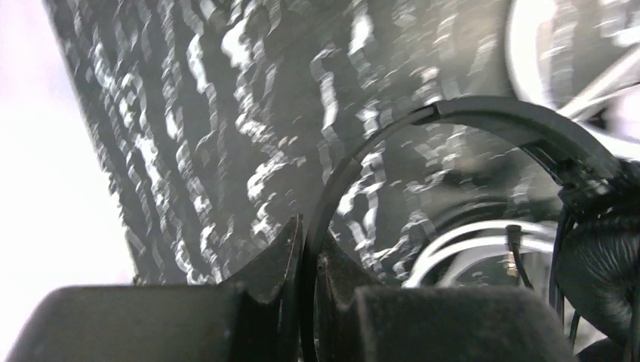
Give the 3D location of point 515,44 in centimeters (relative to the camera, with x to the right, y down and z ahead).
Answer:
(13.7, -9.5, 21.9)

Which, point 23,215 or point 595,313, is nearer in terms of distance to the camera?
point 595,313

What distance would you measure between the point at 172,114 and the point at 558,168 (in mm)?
373

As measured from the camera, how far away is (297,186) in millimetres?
354

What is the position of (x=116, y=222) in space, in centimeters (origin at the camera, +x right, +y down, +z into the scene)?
(-30.0, 5.9, 49.1)

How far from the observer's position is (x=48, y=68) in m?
0.43

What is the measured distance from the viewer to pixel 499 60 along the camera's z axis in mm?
250

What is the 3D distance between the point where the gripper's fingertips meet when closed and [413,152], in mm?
181

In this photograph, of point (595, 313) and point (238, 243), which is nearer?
point (595, 313)

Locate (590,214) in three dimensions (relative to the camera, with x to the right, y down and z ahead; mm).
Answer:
(106, 12, 124)

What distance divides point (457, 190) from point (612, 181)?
0.18 m

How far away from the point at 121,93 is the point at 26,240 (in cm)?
23.5

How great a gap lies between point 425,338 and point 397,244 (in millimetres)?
318

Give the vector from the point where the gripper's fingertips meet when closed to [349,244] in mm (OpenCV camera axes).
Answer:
(40, 48, 207)

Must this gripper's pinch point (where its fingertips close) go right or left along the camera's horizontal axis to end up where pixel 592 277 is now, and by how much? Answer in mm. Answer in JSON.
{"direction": "right", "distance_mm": 108}

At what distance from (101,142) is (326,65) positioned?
0.34 meters

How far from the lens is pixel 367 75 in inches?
11.36

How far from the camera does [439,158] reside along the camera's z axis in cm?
29.1

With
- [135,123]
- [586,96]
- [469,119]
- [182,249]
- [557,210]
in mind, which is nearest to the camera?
[469,119]

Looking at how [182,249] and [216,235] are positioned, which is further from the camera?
[182,249]

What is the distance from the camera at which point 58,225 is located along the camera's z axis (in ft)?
1.51

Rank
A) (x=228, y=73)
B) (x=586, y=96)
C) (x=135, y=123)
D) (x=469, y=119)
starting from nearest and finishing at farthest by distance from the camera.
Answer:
1. (x=469, y=119)
2. (x=586, y=96)
3. (x=228, y=73)
4. (x=135, y=123)

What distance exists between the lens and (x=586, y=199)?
0.401 feet

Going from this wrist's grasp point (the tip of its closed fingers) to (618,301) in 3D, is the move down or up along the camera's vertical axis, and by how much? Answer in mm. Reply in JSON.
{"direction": "down", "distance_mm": 25}

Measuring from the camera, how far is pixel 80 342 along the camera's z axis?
3.0cm

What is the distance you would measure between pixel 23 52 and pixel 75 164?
0.512 feet

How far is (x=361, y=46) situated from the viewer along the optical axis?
0.925ft
